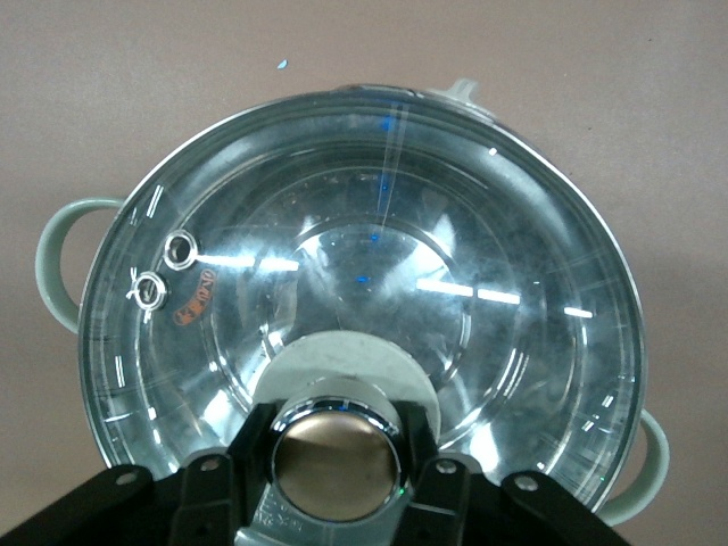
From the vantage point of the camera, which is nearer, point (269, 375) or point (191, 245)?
point (269, 375)

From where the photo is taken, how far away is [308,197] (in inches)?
7.35

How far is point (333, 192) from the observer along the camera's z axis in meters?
0.186

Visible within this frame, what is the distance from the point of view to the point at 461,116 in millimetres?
165

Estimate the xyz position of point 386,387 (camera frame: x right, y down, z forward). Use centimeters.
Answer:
(0.7, 3.9, 15.6)

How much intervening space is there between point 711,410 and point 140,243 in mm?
396

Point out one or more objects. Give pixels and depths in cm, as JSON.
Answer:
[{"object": "chrome lid knob", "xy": [337, 461], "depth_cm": 13.5}, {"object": "loop handle", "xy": [55, 265], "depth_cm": 20.3}]

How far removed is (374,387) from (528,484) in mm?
61

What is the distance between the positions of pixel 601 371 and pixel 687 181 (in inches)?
7.49

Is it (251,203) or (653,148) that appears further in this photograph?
(653,148)

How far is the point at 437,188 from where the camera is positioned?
0.183 metres

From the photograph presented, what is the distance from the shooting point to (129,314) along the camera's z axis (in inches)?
7.54

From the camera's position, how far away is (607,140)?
293 millimetres

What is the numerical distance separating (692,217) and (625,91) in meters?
0.098

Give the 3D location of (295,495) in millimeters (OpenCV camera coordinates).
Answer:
(-23, 68, 137)

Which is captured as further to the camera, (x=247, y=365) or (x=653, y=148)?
(x=653, y=148)

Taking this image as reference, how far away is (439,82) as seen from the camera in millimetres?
290

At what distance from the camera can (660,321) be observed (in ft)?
1.032
